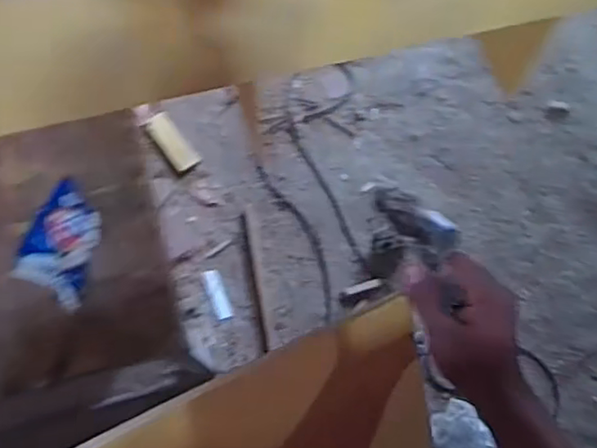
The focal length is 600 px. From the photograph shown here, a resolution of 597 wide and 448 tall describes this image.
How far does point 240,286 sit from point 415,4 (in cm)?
116.9

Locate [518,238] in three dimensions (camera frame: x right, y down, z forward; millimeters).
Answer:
(653, 43, 1798)

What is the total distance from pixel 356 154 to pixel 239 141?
0.374m

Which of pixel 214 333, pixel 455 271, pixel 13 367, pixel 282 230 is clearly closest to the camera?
pixel 455 271

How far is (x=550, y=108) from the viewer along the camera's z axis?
1.904 m

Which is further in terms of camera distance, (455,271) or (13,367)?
(13,367)

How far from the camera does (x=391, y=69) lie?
195.6cm

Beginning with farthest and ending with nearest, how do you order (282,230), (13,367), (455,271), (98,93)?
(282,230) > (13,367) > (98,93) > (455,271)

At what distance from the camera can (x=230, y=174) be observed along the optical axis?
1879 millimetres

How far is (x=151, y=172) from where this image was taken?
1774 mm

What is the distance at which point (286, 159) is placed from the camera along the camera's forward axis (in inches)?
74.15

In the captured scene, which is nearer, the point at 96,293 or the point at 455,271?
the point at 455,271

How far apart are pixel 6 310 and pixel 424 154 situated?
1.420 metres

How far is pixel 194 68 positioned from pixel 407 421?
434 mm

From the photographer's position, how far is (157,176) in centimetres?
177.6

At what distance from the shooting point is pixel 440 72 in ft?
6.380

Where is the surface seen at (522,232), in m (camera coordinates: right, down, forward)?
(0.666, 0.026, 1.799)

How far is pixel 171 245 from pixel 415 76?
948 millimetres

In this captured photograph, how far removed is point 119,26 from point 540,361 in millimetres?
1480

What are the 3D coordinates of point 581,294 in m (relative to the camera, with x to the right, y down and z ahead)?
(0.810, 0.203, 1.732)

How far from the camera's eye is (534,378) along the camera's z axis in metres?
1.658

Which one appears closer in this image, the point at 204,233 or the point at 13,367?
the point at 13,367

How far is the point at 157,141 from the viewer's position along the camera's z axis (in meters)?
1.846
